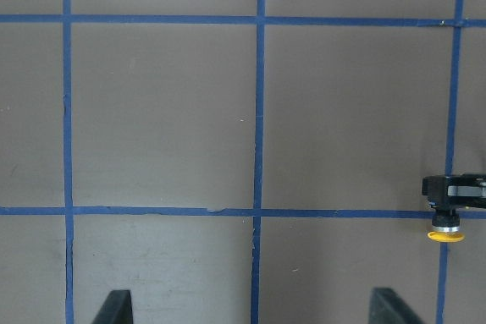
Measured from the camera, the yellow cap is 48 cm away.
Relative to my fingers, the yellow cap is on my right.
